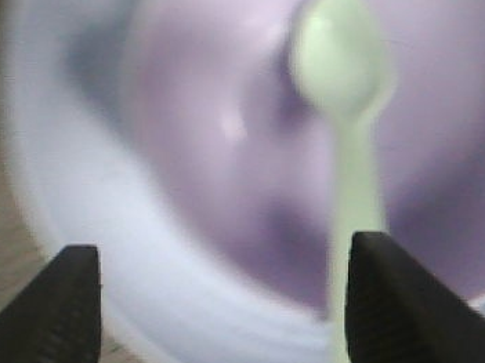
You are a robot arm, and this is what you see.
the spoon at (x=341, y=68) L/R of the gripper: right
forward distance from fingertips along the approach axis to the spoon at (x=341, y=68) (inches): 5
